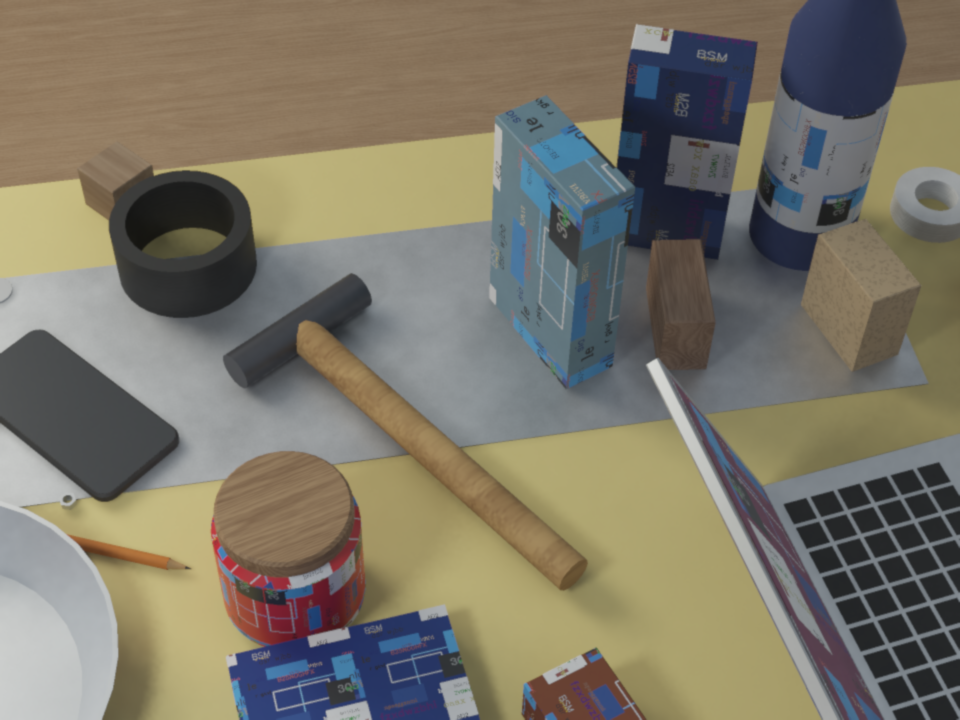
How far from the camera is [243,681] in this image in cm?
95.7

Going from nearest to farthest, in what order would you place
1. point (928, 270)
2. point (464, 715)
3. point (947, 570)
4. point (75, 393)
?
point (464, 715)
point (947, 570)
point (75, 393)
point (928, 270)

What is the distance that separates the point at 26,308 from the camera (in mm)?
1161

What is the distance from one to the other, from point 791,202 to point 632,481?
9.22 inches

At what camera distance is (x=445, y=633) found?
0.98 metres

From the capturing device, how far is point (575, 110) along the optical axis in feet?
8.05

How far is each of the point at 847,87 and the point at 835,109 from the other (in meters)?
0.02

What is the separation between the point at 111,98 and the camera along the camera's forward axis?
245.4cm

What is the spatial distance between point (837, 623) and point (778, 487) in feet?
0.34

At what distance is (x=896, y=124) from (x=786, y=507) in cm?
39.6

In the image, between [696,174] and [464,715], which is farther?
[696,174]

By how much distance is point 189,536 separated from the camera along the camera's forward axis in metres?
1.04

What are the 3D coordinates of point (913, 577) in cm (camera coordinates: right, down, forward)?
(26.8, 13.4, 102.1)

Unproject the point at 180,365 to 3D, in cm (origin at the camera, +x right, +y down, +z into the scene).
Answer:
(-20.5, 0.4, 113.1)

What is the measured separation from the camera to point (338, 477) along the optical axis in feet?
3.14

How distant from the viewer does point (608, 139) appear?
1282 mm

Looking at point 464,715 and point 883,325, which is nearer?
point 464,715
